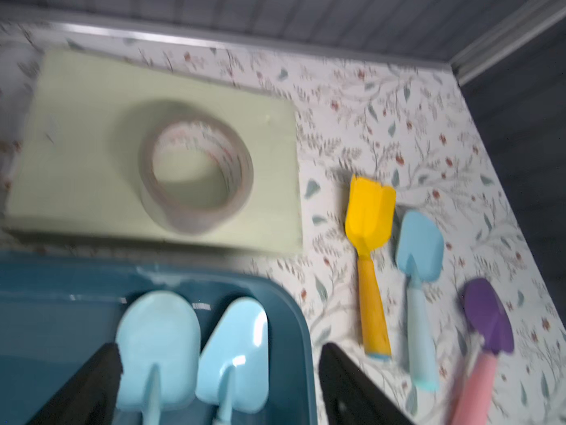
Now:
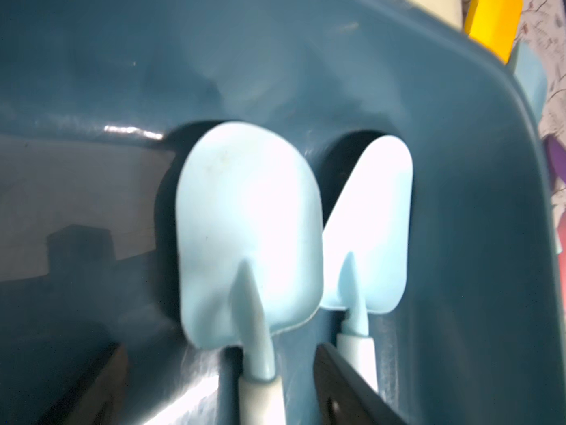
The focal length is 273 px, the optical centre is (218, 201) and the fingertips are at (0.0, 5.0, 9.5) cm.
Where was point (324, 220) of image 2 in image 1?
[201, 347]
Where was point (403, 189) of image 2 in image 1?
[260, 331]
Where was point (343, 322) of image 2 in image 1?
[217, 412]
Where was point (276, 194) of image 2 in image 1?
[176, 329]
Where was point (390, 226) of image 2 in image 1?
[254, 353]
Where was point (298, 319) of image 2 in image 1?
[179, 403]
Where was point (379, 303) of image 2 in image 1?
[246, 404]
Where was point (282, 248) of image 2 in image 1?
[177, 359]
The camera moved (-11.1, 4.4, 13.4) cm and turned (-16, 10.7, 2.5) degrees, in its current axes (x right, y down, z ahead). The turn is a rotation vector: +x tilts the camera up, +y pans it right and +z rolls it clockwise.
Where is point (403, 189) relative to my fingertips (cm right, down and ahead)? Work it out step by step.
In image 1: (260, 331)
Lens distortion: small
Without the rotation = (260, 331) rotated by (16, -10.7, -2.5) degrees = (211, 245)
Parallax in x = 211 - 403 = -192 px
Pixels from centre = 211 - 218 = -7 px
Depth = (focal length * move right - pixels from centre * move ahead) / parallax = (273 * (-11.1) - (-7) * 13.4) / (-192) = (-3030.3 - (-93.8)) / (-192) = -2936.5 / (-192) = 15.3 cm
Right of the camera = (x - centre x) * depth / focal length = (403 - 218) * 15.3 / 273 = 10.4 cm
Down from the camera = (y - centre y) * depth / focal length = (189 - 201) * 15.3 / 273 = -0.7 cm
From the fingertips = (right, down, depth) - fingertips = (10.4, -0.7, 15.3) - (0.0, 5.0, 9.5) = (10.4, -5.7, 5.8) cm
Would closing now pinch that exact spot? no
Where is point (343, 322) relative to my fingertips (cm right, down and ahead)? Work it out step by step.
In image 1: (217, 412)
Lens distortion: small
Without the rotation = (217, 412) rotated by (16, -10.7, -2.5) degrees = (176, 312)
Parallax in x = 176 - 343 = -167 px
Pixels from centre = 176 - 218 = -42 px
Depth = (focal length * move right - pixels from centre * move ahead) / parallax = (273 * (-11.1) - (-42) * 13.4) / (-167) = (-3030.3 - (-562.8)) / (-167) = -2467.5 / (-167) = 14.8 cm
Right of the camera ≈ 6.8 cm
Down from the camera ≈ 6.2 cm
From the fingertips = (right, down, depth) - fingertips = (6.8, 6.2, 14.8) - (0.0, 5.0, 9.5) = (6.8, 1.2, 5.3) cm
Would closing now pinch that exact spot? no
